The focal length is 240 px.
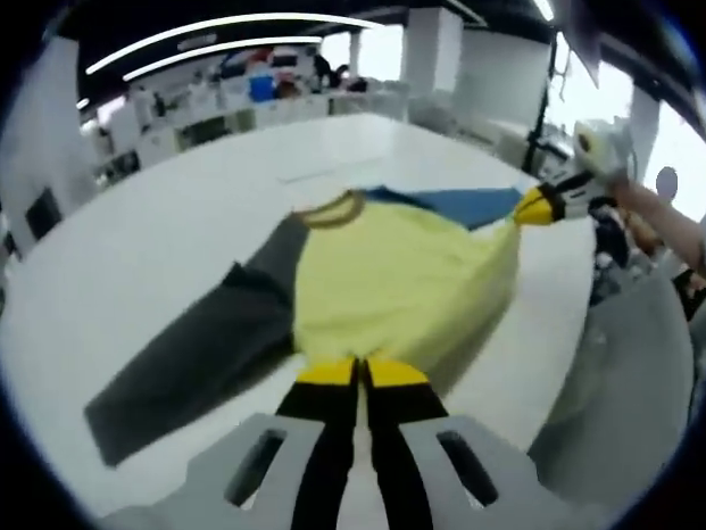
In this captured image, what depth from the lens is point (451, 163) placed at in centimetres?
61.8

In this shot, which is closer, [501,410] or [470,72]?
[501,410]

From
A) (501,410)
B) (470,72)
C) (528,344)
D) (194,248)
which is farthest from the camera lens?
(470,72)

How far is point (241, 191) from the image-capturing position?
17.77 inches

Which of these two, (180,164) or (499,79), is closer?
(180,164)

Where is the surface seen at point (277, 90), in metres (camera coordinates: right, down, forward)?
(-0.761, -1.722, 1.862)

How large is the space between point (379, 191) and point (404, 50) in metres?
4.79

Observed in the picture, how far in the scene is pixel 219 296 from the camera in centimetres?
25.9

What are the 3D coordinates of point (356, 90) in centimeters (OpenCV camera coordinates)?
(3.0, -217.7, 245.8)

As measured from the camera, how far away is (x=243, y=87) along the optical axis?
1648 mm

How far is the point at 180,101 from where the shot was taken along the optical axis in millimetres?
3385

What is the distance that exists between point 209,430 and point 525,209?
0.40m

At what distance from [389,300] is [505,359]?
0.496 ft

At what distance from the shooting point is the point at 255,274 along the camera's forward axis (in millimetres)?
285

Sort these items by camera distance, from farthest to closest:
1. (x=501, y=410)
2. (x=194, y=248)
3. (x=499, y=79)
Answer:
(x=499, y=79), (x=194, y=248), (x=501, y=410)

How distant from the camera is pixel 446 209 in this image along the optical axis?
1.354 ft

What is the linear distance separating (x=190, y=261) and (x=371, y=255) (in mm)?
267

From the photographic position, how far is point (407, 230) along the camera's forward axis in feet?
1.18

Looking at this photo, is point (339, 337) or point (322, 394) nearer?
point (322, 394)

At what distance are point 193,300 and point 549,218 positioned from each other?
439 millimetres

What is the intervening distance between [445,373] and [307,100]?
2.54 metres

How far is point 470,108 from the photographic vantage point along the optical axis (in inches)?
146.64

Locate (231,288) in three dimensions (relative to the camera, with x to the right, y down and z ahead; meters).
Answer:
(-0.149, 0.029, 0.270)
